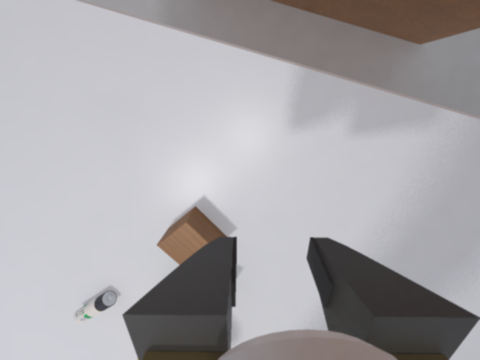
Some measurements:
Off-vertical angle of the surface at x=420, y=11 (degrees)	0
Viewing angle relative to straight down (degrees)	24
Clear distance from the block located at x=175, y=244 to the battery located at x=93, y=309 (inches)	5.8
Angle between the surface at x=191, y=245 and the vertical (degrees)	90
